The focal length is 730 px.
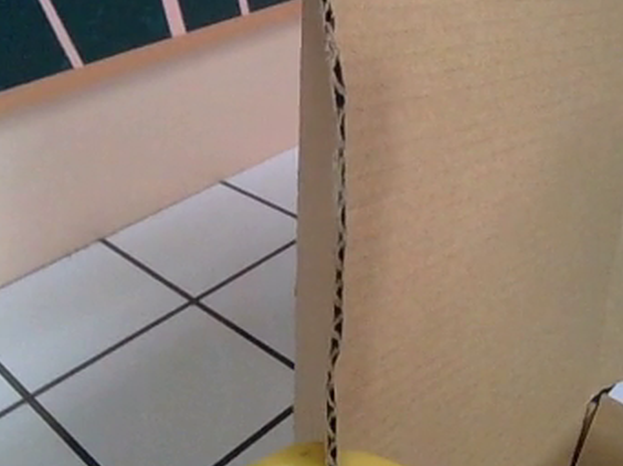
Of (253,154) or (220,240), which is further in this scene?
(253,154)

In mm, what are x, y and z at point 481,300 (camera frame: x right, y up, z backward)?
(36, -14, -153)

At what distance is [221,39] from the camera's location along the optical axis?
481 millimetres

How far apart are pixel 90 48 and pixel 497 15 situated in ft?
1.118

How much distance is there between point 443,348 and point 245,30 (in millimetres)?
386

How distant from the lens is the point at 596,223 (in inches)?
6.99

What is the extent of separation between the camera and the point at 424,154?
4.85 inches

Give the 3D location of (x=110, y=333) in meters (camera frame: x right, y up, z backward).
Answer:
(-0.107, -0.053, -0.385)

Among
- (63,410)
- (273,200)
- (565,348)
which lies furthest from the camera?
(273,200)

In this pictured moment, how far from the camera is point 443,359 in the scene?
151 mm

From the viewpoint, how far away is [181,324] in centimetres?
38.9

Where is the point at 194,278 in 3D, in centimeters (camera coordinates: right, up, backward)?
(-6.8, -2.7, -42.3)

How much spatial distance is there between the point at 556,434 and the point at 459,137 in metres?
0.129

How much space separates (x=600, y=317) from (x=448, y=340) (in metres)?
0.074

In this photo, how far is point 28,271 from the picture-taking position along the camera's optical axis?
0.435 metres

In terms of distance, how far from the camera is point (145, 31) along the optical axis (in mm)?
439

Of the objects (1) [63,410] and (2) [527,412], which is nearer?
(2) [527,412]

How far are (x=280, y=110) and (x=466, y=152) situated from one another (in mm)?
422

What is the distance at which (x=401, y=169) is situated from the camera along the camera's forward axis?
4.71 inches

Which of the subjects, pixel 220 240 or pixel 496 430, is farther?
pixel 220 240

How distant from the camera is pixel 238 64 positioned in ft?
1.636

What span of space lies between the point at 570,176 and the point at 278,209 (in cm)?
33.5

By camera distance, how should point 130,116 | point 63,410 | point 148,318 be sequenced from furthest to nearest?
1. point 130,116
2. point 148,318
3. point 63,410
